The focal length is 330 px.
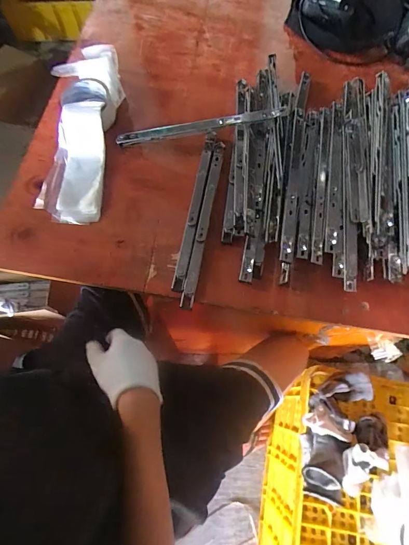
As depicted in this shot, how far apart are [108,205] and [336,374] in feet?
2.055

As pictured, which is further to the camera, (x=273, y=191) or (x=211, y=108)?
(x=211, y=108)

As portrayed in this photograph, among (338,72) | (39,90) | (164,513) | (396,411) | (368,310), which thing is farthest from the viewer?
(39,90)

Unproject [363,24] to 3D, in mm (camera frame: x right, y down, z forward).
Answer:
(336, -526, 694)

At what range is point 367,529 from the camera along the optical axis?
0.698 metres

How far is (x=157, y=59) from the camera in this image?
674mm

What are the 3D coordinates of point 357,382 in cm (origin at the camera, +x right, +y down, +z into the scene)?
(35.1, 25.3, 75.1)

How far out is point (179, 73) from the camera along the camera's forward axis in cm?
66.7

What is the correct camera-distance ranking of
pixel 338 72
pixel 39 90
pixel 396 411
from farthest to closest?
1. pixel 39 90
2. pixel 396 411
3. pixel 338 72

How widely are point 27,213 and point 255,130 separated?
407mm

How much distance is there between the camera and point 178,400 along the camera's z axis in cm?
53.1

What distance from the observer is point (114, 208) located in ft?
1.821

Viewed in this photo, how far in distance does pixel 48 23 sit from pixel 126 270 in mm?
1508

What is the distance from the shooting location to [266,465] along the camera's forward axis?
1002mm

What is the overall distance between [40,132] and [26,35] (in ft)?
4.350

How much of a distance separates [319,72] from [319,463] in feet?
2.622

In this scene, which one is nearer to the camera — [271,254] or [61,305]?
[271,254]

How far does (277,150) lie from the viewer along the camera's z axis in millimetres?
564

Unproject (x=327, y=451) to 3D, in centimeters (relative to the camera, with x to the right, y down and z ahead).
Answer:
(26.2, 38.2, 69.8)

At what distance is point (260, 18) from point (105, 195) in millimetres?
558

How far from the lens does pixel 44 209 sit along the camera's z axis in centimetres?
53.6

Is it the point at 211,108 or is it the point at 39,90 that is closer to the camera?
the point at 211,108

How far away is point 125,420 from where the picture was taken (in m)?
0.388
